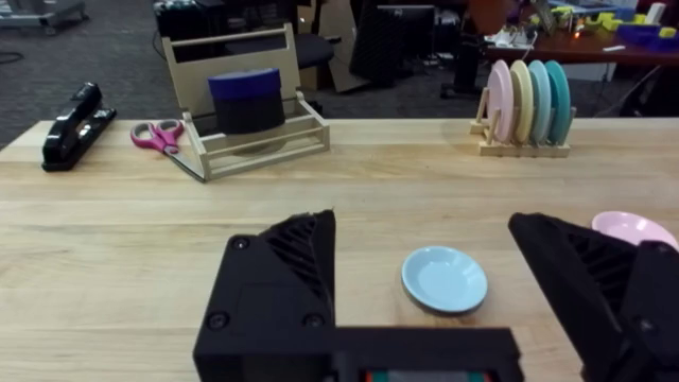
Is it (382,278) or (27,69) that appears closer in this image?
(382,278)

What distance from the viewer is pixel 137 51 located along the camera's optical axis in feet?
12.858

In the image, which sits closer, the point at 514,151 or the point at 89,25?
the point at 514,151

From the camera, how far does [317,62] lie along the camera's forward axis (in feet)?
6.563

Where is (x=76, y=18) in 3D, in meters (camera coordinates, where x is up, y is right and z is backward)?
(2.299, -3.384, -5.036)

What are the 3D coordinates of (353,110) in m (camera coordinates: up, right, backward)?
(0.598, 0.124, -2.753)

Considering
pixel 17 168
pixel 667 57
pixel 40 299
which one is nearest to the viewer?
pixel 40 299

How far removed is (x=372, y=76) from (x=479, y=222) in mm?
2781

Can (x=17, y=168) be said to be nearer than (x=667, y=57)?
Yes

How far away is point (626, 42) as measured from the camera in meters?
1.392

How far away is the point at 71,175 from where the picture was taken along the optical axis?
0.529m

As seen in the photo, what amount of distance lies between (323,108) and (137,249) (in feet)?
8.103

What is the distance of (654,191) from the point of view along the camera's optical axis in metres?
0.494

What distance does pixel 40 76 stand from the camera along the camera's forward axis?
3.373m

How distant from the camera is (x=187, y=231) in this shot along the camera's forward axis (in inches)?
17.20

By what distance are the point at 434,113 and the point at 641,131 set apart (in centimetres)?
214.5

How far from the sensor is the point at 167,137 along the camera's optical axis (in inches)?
23.43

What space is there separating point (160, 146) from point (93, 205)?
136 millimetres

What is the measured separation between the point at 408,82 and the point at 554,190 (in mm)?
2876

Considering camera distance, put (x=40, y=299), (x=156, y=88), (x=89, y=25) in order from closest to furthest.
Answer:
(x=40, y=299) → (x=156, y=88) → (x=89, y=25)

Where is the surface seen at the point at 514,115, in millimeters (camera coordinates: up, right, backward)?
(107, 238, -518)

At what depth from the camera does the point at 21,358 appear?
1.036 ft

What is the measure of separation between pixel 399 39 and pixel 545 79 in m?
2.700
